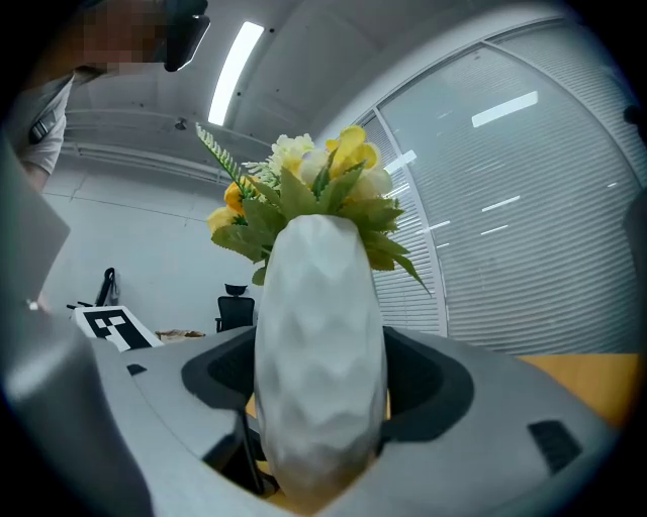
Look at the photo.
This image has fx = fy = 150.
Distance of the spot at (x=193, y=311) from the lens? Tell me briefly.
Its depth is about 1638 millimetres.
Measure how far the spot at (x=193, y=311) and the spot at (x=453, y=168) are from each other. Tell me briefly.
I'd say 2882 millimetres.
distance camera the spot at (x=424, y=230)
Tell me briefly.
617 millimetres, roughly.
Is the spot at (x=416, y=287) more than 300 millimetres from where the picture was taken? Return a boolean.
true
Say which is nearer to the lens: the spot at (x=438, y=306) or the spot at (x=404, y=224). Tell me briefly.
The spot at (x=438, y=306) is nearer.
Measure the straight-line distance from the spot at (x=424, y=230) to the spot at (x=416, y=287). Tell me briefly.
Looks like 258 millimetres.
